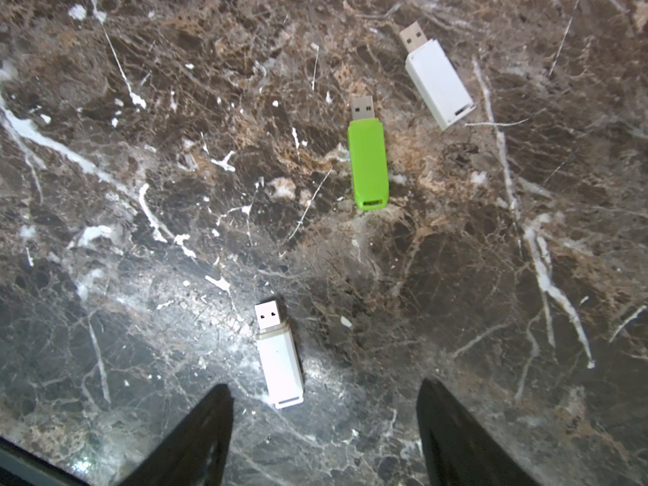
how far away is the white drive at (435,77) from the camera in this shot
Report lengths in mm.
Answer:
142 mm
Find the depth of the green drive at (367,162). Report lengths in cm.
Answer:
14.2 cm
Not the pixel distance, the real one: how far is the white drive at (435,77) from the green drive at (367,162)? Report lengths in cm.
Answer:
5.6 cm
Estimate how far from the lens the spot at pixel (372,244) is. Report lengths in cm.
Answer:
15.1 cm
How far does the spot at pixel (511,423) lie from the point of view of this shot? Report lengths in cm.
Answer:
15.2 cm
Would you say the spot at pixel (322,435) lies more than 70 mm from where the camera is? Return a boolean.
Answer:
true
